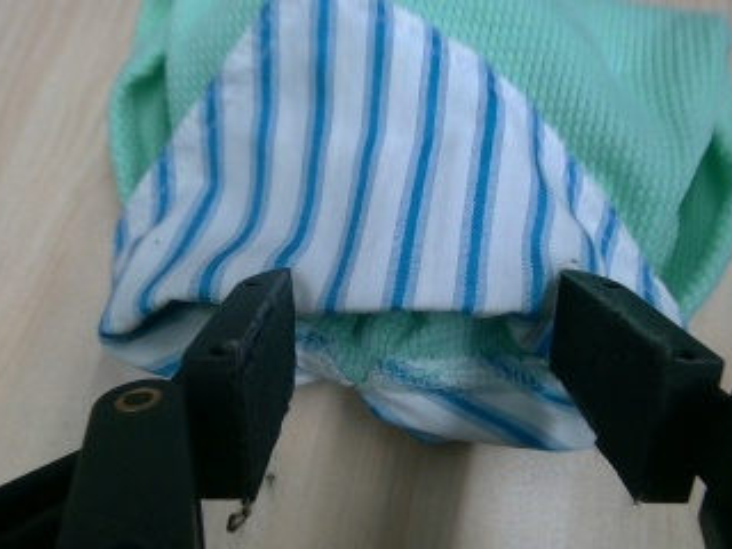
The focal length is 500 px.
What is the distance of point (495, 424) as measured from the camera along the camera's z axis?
0.116 metres

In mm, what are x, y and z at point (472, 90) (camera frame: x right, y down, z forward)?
(24, -42, 112)

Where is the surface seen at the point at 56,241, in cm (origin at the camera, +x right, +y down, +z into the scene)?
(-8.8, -0.9, 14.4)

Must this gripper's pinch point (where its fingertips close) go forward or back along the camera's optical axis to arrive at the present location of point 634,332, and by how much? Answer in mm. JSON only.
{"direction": "back", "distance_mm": 41}

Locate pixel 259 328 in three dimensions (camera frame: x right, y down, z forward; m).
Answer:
(-0.016, 0.008, 0.075)

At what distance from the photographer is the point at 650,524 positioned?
12.7 centimetres

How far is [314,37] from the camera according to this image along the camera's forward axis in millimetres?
115

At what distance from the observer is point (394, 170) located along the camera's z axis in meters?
0.112

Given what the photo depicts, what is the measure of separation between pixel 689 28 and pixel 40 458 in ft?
0.681

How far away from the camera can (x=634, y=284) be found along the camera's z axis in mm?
97

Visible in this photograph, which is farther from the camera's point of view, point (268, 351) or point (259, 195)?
point (259, 195)

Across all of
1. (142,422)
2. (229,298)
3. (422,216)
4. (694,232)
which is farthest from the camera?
(694,232)

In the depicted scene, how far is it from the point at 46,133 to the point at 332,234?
4.28 inches

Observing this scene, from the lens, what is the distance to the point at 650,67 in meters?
0.130

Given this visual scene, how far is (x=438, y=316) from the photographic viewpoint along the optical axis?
11.4 cm

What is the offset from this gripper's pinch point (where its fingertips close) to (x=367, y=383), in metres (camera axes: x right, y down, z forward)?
(-0.013, 0.018, 0.004)

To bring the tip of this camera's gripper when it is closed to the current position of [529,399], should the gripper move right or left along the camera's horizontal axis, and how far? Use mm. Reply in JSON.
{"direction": "right", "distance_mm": 22}

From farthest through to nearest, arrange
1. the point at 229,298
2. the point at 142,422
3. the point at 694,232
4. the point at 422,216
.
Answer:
the point at 694,232, the point at 422,216, the point at 229,298, the point at 142,422

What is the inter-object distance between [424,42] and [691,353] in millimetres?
85

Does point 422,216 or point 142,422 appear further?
point 422,216

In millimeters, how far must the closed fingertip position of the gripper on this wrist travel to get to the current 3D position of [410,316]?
4

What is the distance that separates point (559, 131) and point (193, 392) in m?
0.101

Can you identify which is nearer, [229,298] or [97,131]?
[229,298]

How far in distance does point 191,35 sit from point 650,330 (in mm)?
127

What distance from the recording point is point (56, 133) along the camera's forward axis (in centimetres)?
15.1

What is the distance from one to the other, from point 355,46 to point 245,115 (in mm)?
31

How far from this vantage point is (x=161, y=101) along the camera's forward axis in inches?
5.64
